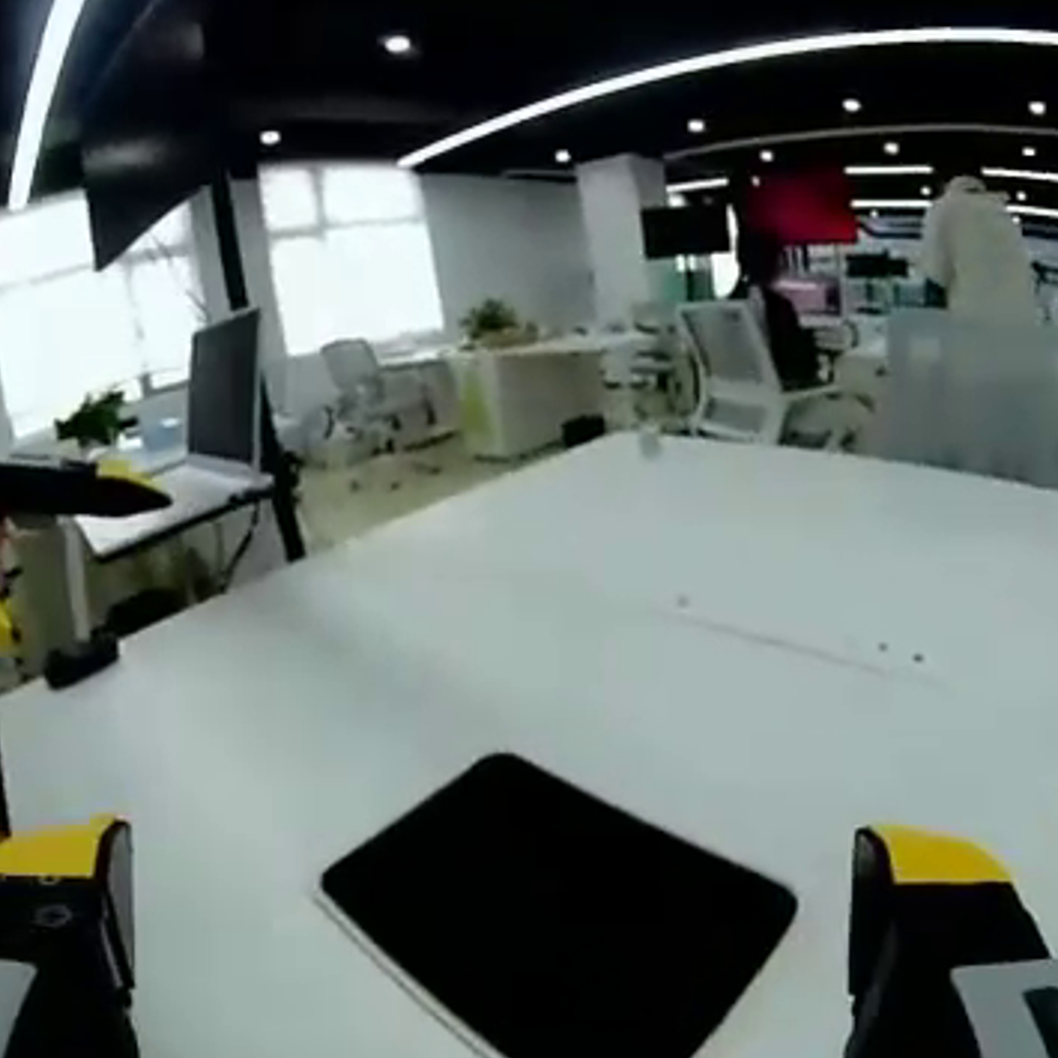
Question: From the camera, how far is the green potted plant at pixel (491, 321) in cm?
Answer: ~429.6 centimeters.

